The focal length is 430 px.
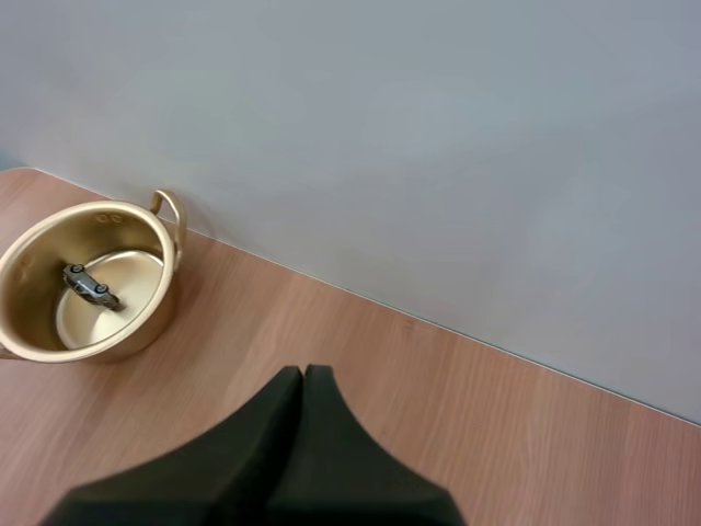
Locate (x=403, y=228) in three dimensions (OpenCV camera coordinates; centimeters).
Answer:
(3.7, -2.8, 30.8)

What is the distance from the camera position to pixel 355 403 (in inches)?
15.65

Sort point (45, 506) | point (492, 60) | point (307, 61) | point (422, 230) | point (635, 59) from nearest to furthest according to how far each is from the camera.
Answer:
point (635, 59) → point (492, 60) → point (307, 61) → point (422, 230) → point (45, 506)

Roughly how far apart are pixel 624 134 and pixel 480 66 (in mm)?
68

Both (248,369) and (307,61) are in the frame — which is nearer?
(307,61)

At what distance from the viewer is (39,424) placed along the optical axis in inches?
15.53

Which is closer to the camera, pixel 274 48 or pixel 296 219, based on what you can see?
pixel 274 48

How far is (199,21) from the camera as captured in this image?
0.731 feet

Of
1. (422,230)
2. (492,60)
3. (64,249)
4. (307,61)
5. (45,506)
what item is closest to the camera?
(492,60)

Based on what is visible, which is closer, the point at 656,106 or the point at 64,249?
the point at 656,106

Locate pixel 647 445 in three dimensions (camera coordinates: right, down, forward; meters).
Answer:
(0.261, 0.158, 0.372)

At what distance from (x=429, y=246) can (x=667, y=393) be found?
9.51 inches

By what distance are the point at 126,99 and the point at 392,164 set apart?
0.699 ft

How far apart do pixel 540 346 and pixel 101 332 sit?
429 millimetres

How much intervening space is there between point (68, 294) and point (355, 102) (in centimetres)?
39.4

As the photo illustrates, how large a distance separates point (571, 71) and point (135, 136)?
33.7 cm

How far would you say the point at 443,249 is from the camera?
0.309 meters

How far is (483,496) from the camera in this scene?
356 millimetres

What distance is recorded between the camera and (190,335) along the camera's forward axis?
435mm

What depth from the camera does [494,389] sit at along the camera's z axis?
0.400 meters

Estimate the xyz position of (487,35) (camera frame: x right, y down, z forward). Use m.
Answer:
(0.054, -0.093, 0.168)

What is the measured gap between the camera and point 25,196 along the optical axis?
20.83 inches

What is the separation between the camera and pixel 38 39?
297 mm
